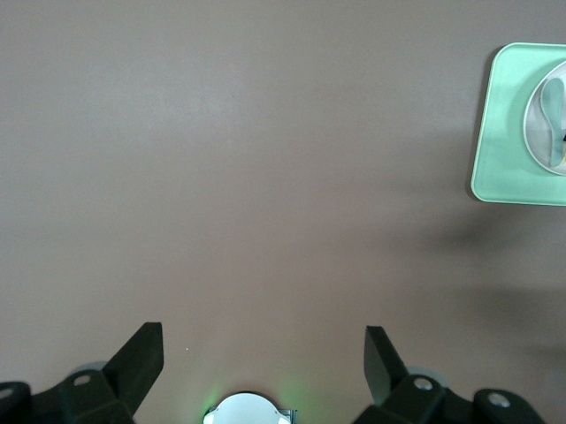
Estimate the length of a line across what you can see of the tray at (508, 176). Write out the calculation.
Actual size ≈ 26.5 cm
Edge pixels: (517, 202), (525, 43)
Size in pixels = √((525 - 517)² + (202 - 43)²) = 159 px
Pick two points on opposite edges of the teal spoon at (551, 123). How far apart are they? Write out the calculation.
Actual size ≈ 14.4 cm
Edge pixels: (551, 166), (552, 79)
Size in pixels = √((552 - 551)² + (166 - 79)²) = 87 px
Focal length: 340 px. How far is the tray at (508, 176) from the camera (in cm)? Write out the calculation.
Depth = focal length × actual size / size in pixels = 340 × 26.5 / 159 = 56.7 cm
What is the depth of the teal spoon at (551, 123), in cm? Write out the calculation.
Depth = focal length × actual size / size in pixels = 340 × 14.4 / 87 = 56.3 cm
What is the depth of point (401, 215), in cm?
63.3
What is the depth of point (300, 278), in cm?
66.8
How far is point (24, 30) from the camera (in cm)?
58.0
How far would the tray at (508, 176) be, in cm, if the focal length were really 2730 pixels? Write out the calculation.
Depth = focal length × actual size / size in pixels = 2730 × 26.5 / 159 = 455.0 cm
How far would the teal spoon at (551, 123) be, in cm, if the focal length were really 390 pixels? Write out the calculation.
Depth = focal length × actual size / size in pixels = 390 × 14.4 / 87 = 64.6 cm
